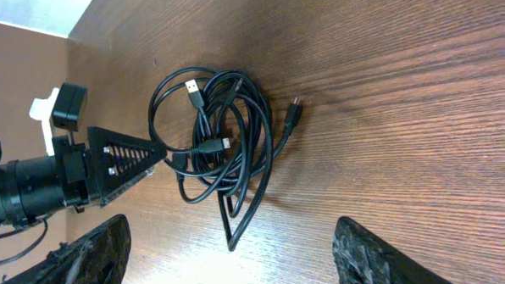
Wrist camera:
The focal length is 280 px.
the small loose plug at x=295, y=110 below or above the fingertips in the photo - above
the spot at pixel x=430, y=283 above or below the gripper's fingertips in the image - below
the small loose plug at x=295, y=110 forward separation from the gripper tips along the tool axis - 16.0 centimetres
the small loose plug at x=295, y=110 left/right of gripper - right
